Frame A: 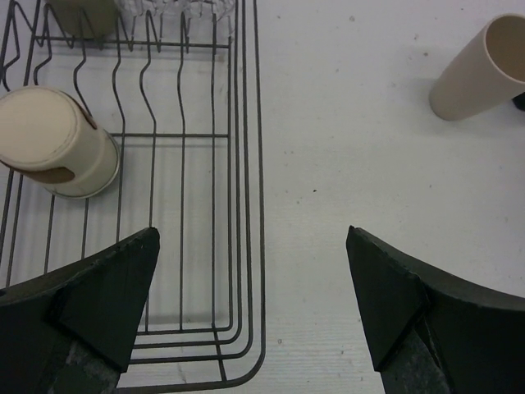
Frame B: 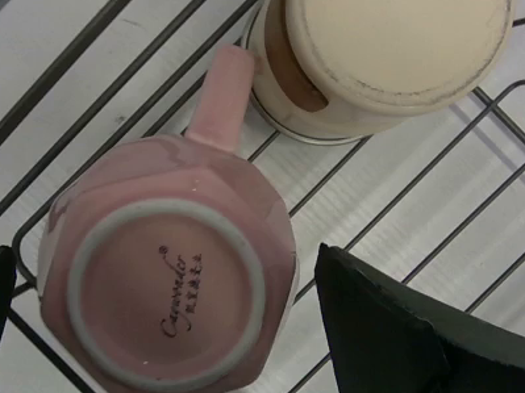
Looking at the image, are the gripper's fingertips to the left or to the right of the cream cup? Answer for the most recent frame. left
